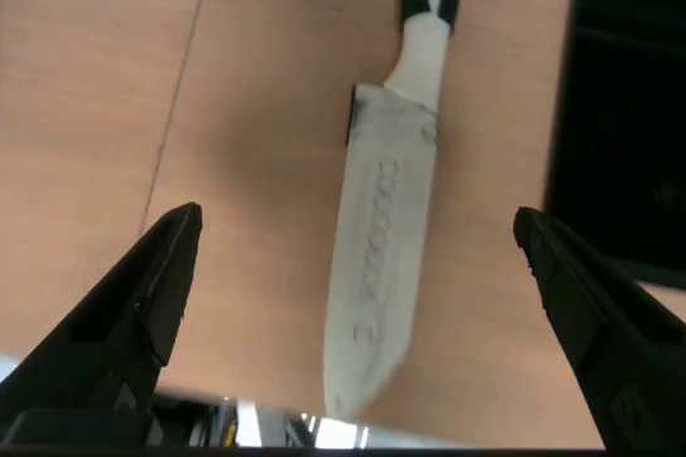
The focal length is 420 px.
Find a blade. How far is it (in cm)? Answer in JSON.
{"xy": [385, 241], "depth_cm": 19.1}
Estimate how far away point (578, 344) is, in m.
0.10
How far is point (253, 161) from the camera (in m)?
0.21
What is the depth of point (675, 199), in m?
0.21
